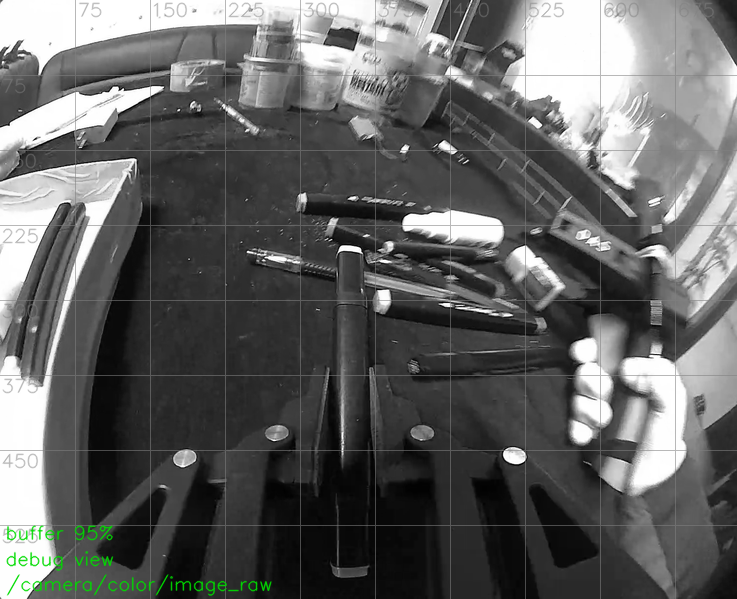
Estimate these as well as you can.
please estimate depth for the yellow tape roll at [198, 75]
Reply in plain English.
Relative to the camera, the yellow tape roll at [198, 75] sits at a depth of 351 mm.
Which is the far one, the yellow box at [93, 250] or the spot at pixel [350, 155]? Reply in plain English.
Between the yellow box at [93, 250] and the spot at pixel [350, 155], the greater distance from the camera belongs to the spot at pixel [350, 155].
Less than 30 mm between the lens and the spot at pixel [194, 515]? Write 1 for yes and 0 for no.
0
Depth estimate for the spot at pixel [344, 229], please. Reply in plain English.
From where the picture was taken, the spot at pixel [344, 229] is about 212 mm away.
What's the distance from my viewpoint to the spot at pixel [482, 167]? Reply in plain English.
The distance from the camera to the spot at pixel [482, 167] comes out to 428 mm.
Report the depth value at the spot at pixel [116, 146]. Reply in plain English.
Seen from the camera, the spot at pixel [116, 146] lies at a depth of 218 mm.
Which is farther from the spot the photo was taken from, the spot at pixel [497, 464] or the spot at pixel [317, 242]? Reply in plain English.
Between the spot at pixel [497, 464] and the spot at pixel [317, 242], the more distant from the lens is the spot at pixel [317, 242].
